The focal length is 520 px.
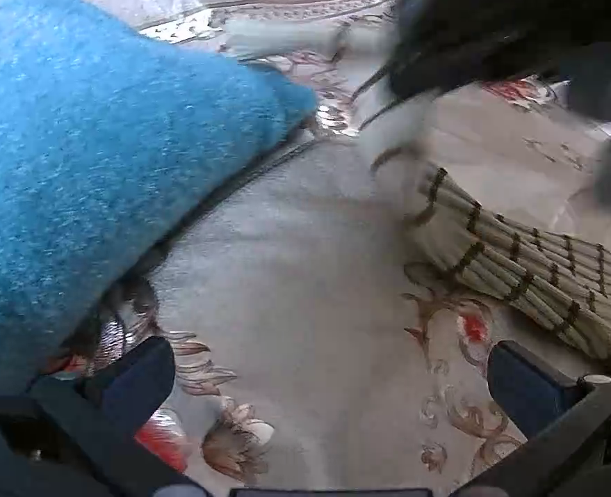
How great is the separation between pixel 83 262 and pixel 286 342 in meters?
0.081

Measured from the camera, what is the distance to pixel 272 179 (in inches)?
10.76

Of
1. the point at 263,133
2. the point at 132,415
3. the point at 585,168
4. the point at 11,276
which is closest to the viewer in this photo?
the point at 132,415

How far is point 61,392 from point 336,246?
6.76 inches

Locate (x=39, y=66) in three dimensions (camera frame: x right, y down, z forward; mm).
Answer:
(-109, -73, 182)

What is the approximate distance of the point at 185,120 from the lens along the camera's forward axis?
0.704ft

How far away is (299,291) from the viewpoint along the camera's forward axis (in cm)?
21.7

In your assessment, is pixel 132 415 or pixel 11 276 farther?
pixel 11 276

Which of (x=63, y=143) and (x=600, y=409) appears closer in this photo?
(x=600, y=409)

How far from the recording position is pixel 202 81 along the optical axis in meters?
0.233

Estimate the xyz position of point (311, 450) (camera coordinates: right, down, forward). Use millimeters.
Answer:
(1, 67, 163)

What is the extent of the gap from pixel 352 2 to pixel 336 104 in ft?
1.146

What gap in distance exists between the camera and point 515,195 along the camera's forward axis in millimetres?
320

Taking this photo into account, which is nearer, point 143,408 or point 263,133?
point 143,408

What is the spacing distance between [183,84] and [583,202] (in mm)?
287

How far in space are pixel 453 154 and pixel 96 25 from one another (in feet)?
0.761

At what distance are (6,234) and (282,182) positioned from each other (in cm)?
15.9

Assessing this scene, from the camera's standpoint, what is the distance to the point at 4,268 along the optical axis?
13.8 centimetres

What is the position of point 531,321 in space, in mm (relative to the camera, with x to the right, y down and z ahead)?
(111, 37, 238)

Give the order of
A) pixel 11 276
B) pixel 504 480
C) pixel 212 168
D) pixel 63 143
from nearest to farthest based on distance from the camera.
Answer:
pixel 504 480, pixel 11 276, pixel 63 143, pixel 212 168

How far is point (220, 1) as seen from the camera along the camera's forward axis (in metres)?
0.430

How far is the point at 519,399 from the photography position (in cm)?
11.6

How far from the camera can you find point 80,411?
0.081 m
